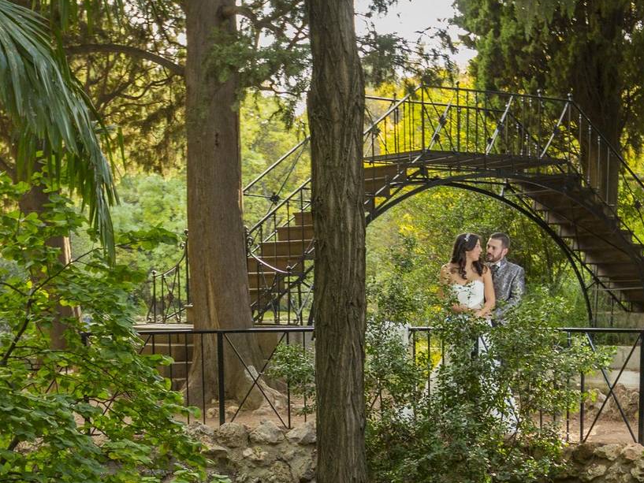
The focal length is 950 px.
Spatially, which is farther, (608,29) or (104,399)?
(608,29)

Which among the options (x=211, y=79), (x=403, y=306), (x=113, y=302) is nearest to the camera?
(x=113, y=302)

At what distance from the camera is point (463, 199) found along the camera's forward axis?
1800 cm

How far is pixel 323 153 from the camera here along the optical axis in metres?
6.26

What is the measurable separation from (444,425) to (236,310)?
3.53 metres

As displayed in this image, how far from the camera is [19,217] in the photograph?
19.3 feet

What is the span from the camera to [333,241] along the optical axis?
6.25m

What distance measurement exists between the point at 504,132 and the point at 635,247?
2.90m

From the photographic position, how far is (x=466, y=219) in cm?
1774

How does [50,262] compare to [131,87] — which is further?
[131,87]

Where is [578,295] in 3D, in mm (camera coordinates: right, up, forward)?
(4737, -988, 17474)

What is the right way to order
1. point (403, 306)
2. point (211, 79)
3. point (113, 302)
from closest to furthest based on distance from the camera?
1. point (113, 302)
2. point (403, 306)
3. point (211, 79)

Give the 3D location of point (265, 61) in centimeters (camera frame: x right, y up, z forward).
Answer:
(-57, 182, 966)

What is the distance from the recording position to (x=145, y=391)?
18.5ft

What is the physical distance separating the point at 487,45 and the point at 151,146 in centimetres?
635

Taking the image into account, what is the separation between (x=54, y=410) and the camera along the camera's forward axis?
5138mm

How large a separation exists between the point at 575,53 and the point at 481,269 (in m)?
8.00

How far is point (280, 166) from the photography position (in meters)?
38.1

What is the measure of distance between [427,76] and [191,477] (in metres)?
5.93

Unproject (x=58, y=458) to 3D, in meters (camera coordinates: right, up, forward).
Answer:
(-1.44, -1.18, 5.23)

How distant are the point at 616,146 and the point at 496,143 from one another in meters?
2.03

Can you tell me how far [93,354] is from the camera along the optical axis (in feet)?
18.4

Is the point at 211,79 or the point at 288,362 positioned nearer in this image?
the point at 288,362
